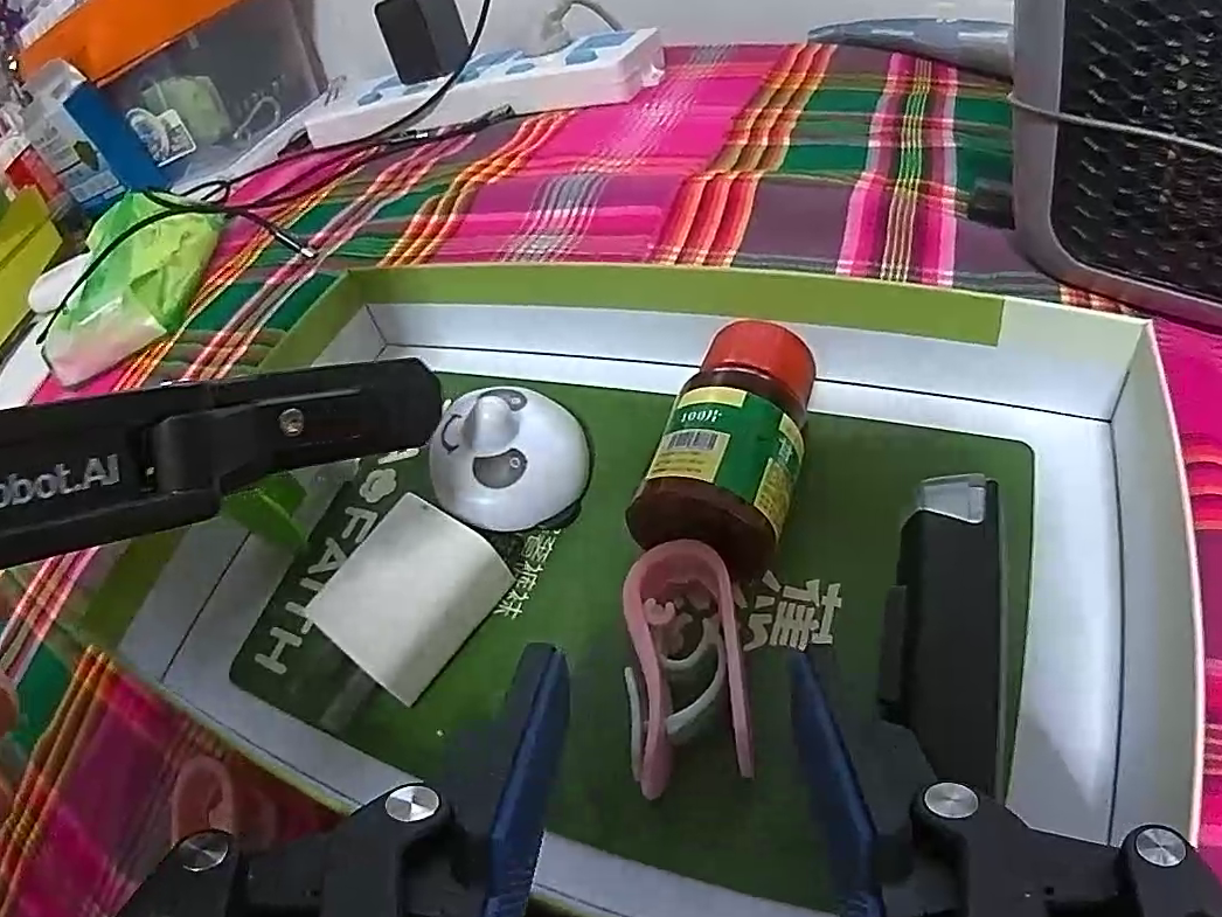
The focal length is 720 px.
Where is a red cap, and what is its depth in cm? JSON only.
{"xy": [758, 346], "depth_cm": 16.0}
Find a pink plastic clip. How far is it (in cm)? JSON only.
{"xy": [680, 568], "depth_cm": 14.2}
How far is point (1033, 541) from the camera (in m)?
0.148
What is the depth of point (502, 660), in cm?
15.3
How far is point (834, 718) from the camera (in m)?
0.096
